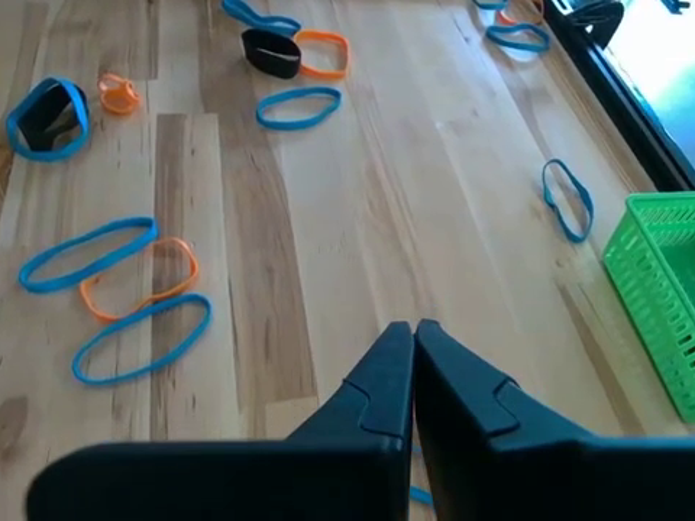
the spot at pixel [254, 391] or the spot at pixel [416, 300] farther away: spot at pixel [416, 300]
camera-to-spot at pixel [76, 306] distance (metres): 0.272
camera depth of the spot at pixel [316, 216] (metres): 0.329
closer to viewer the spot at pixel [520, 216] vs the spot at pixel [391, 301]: spot at pixel [391, 301]
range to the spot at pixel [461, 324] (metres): 0.299
